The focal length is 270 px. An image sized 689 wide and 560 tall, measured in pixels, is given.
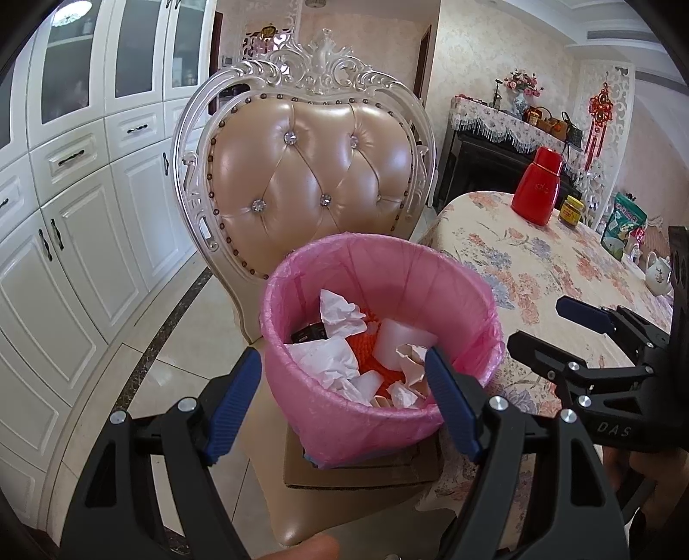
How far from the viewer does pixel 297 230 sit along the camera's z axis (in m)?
0.477

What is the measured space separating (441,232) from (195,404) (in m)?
0.483

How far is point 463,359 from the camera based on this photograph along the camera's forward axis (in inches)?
9.19

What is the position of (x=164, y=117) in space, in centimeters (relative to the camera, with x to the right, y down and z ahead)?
(-88.3, -82.1, 89.4)

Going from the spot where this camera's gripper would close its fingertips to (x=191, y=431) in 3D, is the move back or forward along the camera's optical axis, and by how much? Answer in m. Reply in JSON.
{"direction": "back", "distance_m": 0.066}

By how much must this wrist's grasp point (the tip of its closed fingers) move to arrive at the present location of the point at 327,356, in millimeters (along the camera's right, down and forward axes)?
(-15, 38, 129)

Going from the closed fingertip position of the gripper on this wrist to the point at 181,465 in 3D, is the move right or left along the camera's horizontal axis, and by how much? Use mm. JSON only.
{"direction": "left", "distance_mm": 43}

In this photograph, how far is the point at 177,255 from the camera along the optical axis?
1.358 metres

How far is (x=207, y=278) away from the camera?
4.544 feet

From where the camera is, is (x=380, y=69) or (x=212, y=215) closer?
(x=212, y=215)

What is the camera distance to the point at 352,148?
45.5 centimetres

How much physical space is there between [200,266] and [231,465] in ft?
3.823

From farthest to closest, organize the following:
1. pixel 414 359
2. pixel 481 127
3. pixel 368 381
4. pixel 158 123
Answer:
1. pixel 481 127
2. pixel 158 123
3. pixel 368 381
4. pixel 414 359

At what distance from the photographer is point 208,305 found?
123.6 centimetres

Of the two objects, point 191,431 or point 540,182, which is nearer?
point 191,431

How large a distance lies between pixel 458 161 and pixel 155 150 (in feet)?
7.434

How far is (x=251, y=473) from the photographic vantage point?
67.3cm

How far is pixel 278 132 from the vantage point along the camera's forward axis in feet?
1.265

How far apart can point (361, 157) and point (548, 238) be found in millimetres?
559

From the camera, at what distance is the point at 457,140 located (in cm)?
197.8

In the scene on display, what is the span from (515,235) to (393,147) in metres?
0.347

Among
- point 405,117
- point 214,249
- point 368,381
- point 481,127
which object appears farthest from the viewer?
point 481,127

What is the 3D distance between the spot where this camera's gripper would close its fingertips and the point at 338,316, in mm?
193

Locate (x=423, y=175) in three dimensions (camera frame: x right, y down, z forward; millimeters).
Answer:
(185, -247, 554)

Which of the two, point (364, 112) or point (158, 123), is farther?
point (158, 123)

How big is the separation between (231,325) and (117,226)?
0.725m

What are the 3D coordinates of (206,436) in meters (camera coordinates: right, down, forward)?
(-0.043, 0.048, 0.065)
